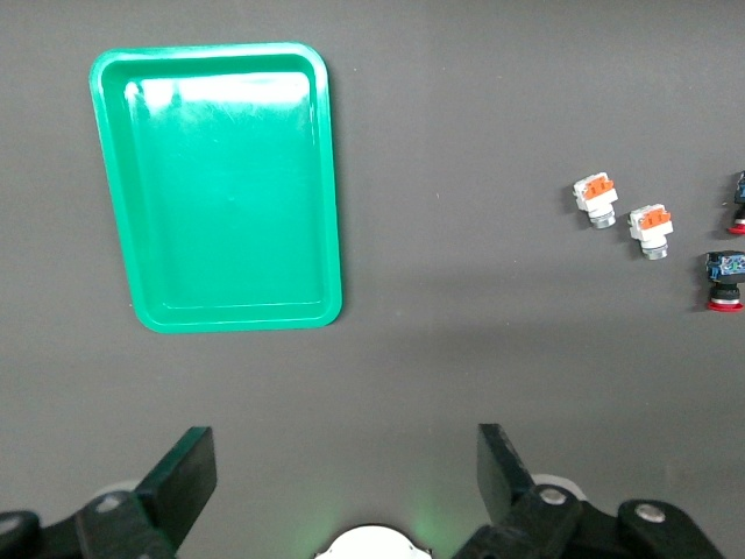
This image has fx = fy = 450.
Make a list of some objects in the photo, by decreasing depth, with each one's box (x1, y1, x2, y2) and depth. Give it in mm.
- white orange connector: [629, 204, 673, 260], 543 mm
- green plastic tray: [90, 43, 341, 333], 542 mm
- white orange connector: [574, 172, 618, 229], 532 mm

